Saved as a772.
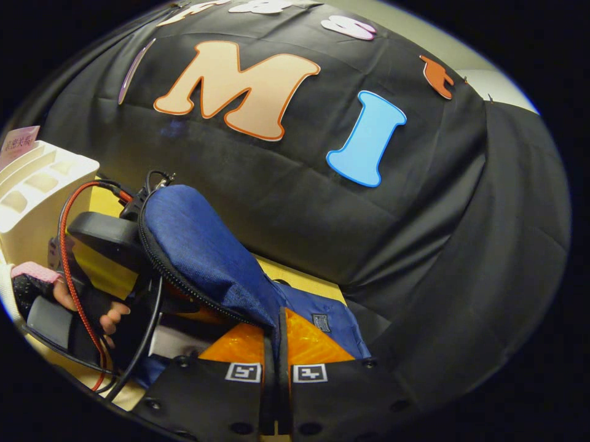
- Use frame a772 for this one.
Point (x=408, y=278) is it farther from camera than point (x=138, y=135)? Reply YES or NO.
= YES.
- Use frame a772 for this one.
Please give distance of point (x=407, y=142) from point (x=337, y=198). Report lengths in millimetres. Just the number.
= 302
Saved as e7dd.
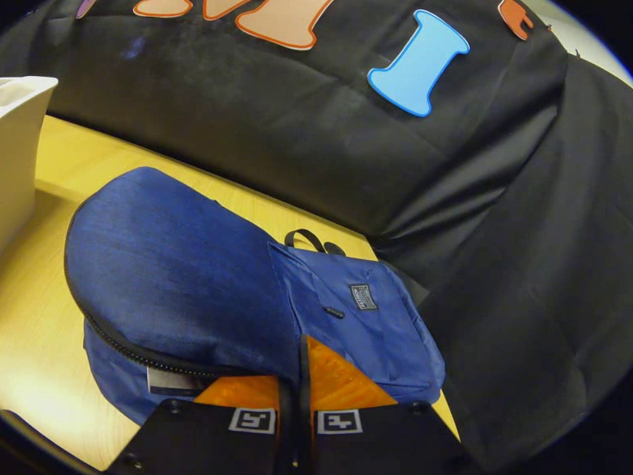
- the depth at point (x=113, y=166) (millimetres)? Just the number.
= 360
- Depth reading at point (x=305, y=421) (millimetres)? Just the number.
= 70
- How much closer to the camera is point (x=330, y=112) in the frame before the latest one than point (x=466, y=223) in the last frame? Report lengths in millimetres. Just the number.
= 213
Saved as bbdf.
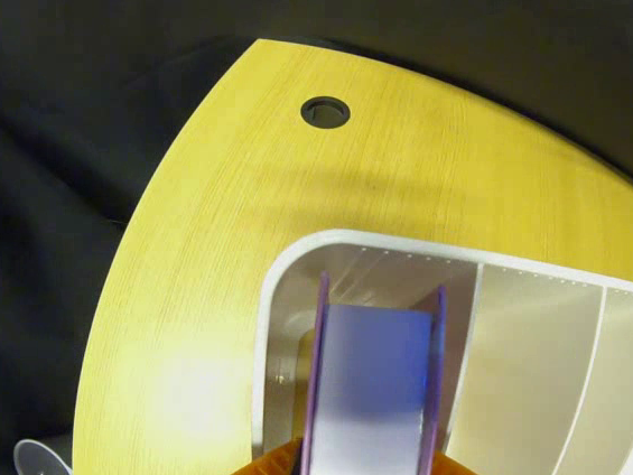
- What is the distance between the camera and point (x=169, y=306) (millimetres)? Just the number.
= 290
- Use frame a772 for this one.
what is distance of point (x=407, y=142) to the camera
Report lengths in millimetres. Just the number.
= 478
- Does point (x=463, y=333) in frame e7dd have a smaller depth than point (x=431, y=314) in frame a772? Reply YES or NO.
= NO.
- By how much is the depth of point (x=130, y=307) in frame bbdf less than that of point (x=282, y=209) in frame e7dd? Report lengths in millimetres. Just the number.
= 304
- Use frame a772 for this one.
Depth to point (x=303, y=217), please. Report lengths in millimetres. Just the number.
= 536
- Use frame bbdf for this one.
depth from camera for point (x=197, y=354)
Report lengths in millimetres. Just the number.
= 279
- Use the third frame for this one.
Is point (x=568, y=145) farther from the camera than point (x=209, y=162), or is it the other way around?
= point (x=568, y=145)
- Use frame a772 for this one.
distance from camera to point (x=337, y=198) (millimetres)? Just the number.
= 519
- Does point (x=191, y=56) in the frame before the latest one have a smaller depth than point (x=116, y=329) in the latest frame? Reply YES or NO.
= NO.
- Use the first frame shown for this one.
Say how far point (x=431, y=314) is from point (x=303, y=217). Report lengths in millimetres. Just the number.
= 557
